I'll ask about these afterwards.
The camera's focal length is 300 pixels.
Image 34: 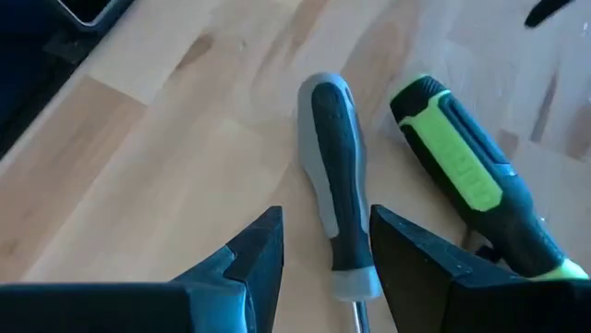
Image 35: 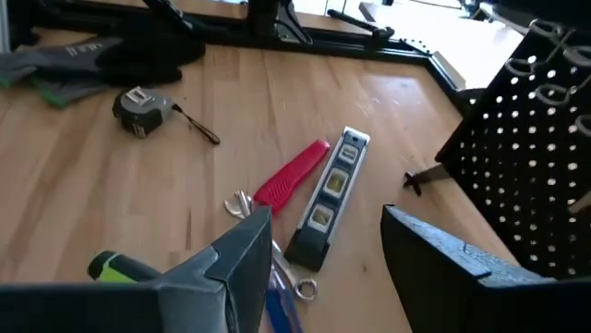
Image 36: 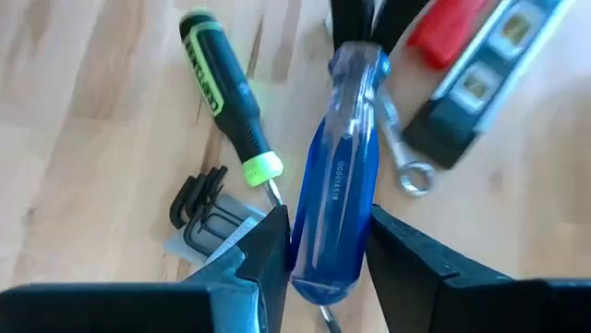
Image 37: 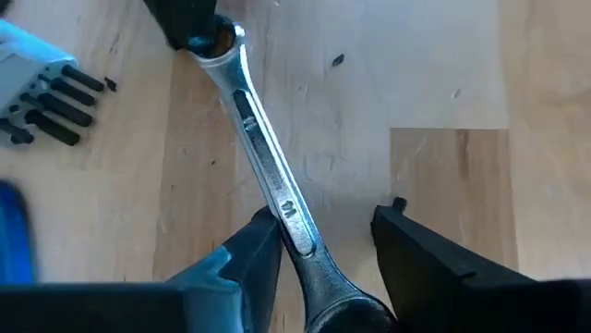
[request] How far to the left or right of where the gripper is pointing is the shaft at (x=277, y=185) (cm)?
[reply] left 1.7 centimetres
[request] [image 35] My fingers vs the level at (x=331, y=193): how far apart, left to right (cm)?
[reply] right 2.6 centimetres
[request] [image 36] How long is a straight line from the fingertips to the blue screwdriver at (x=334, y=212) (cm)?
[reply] 2.0 centimetres
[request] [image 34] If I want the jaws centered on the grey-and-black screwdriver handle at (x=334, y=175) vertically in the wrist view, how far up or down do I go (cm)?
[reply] up 0.8 centimetres
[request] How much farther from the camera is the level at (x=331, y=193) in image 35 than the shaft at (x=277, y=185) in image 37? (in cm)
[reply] 27.0 centimetres
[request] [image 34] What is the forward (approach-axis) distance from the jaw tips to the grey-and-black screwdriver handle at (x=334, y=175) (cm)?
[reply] 2.2 centimetres
